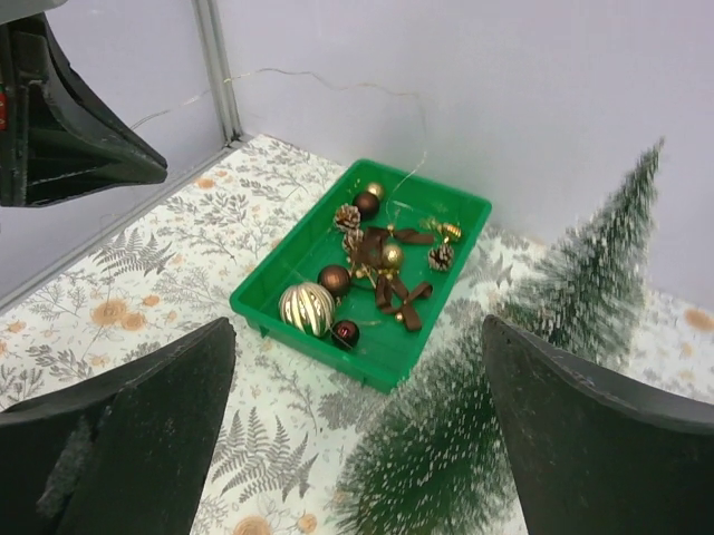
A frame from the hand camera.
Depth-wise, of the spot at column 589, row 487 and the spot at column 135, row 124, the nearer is the spot at column 589, row 487.
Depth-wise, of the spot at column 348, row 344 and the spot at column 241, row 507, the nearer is the spot at column 241, row 507.
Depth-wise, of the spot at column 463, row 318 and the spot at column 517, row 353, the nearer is the spot at column 517, row 353.
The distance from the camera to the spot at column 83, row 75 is 64 centimeters.
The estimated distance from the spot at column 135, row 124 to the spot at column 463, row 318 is 64 centimeters.
